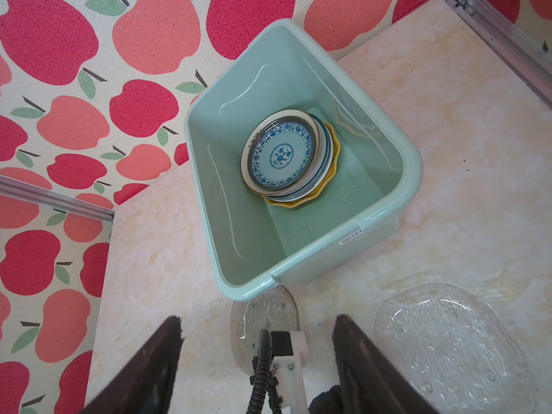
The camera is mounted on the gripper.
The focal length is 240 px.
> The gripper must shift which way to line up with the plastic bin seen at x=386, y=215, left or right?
right
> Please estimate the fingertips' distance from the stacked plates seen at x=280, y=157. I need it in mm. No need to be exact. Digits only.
409
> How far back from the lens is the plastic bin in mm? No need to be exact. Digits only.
210
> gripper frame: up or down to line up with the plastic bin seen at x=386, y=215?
down
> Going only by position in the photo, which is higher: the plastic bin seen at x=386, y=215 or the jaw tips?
the plastic bin seen at x=386, y=215
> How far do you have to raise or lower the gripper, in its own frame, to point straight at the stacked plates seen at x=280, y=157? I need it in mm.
down 67
